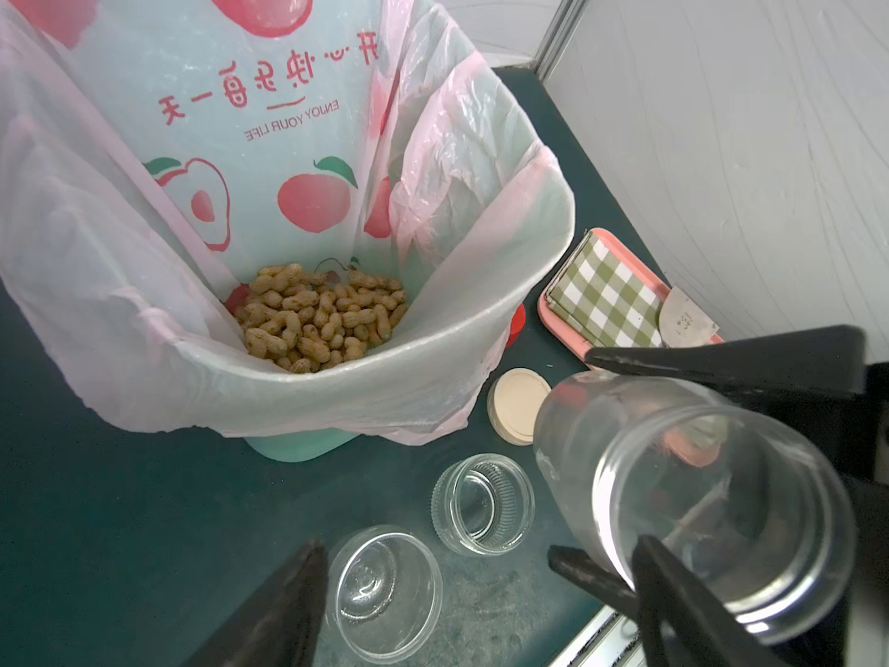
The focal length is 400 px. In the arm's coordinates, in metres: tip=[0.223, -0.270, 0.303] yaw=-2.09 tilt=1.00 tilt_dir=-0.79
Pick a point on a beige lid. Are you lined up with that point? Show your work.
Beige lid: at (518, 393)
Spot straight below the gripper: (346, 562)
Offset right in the picture ≈ 0.161 m
Offset up in the picture ≈ 0.158 m
Picture right, in the arm's axes = (cos(yaw), sin(yaw)) = (cos(-2.09), sin(-2.09)) = (-0.496, -0.868)
Picture up, in the arm's axes = (-sin(yaw), cos(yaw)) = (0.868, -0.496)
Move = offset right × picture right + offset up × picture up = 0.161 × (-0.496, -0.868) + 0.158 × (0.868, -0.496) = (0.057, -0.218) m
New position = tip + move = (0.223, -0.270) + (0.057, -0.218) = (0.280, -0.488) m
Length of the move = √(0.057² + (-0.218)²) = 0.225 m
Lined up (within 0.02 m)? 0.225 ≥ 0.02, so no
